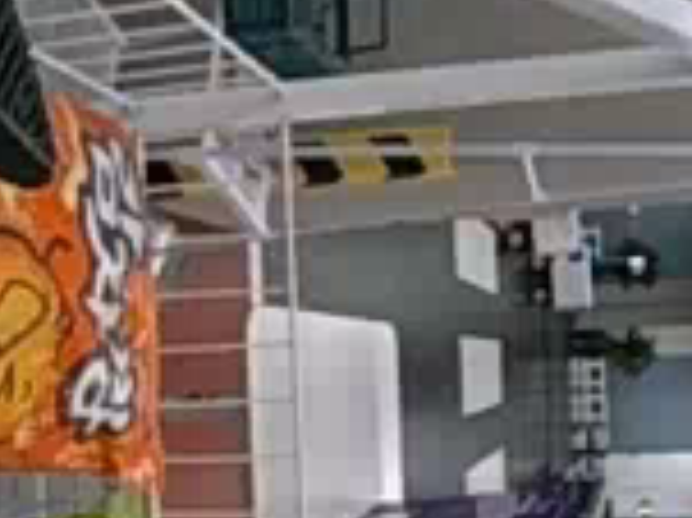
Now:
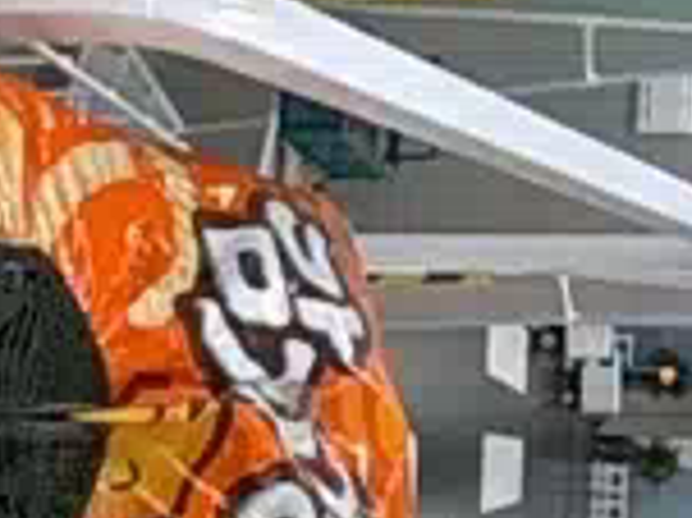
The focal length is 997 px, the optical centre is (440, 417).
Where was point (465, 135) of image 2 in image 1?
out of view
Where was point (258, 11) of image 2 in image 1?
out of view
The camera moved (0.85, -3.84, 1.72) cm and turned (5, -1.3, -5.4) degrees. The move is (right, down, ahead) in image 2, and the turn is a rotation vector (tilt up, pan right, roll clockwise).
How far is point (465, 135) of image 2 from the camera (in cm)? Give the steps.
Same point in image 1: out of view, so can't triangulate
Depth ≈ 29.0 cm
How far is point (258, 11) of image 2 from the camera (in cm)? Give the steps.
Same point in image 1: out of view, so can't triangulate
Depth ≈ 23.8 cm
